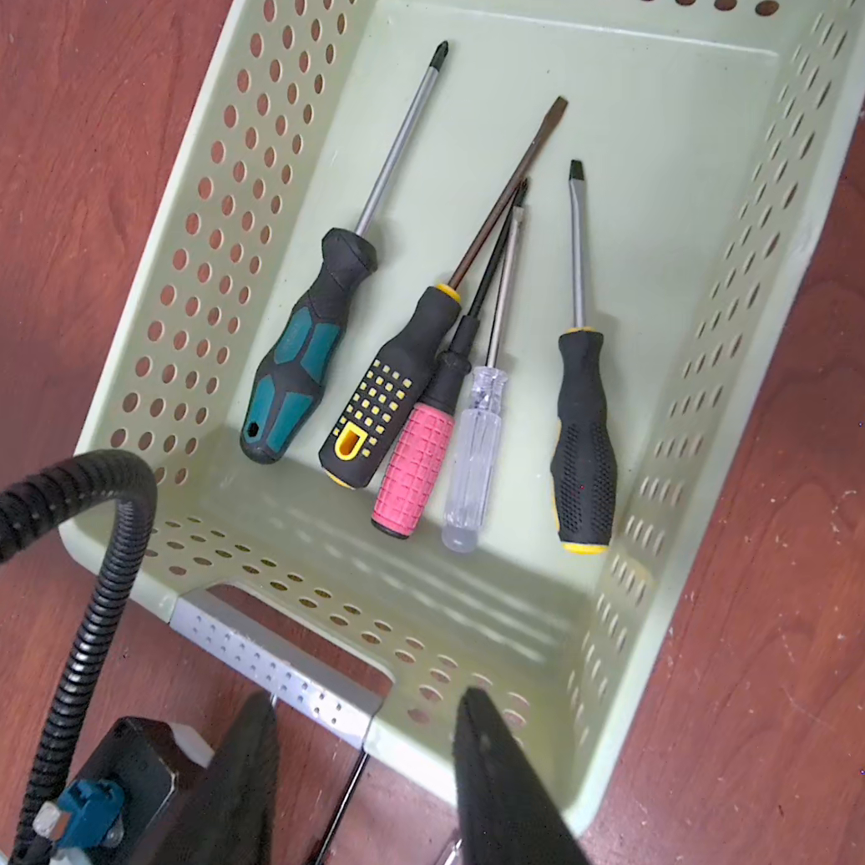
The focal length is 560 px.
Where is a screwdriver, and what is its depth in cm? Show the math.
Location: (584, 471)
Edges: (583, 167), (583, 553)
Span in pixels = 553 - 167 = 386 px
Real span: about 15.6 cm
Distance from the camera = focal length * real span / span in pixels = 560 * 15.6 / 386 = 22.6 cm
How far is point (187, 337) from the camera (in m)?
0.253
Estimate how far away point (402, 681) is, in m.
0.202
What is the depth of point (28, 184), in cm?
36.2
